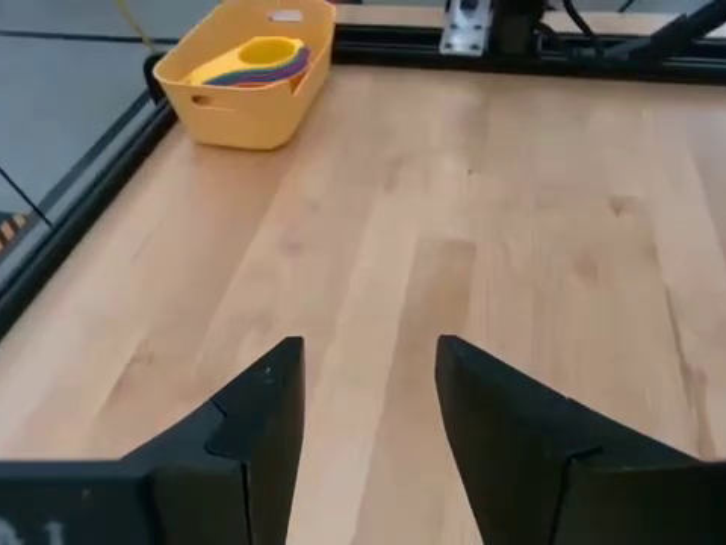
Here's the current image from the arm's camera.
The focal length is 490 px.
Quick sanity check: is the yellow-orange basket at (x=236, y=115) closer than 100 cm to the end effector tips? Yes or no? yes
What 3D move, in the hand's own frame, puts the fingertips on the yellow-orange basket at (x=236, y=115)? 10.0 cm to the left, 4.1 cm up, 40.3 cm forward
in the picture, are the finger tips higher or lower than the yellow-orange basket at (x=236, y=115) lower
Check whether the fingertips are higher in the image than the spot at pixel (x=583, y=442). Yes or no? yes
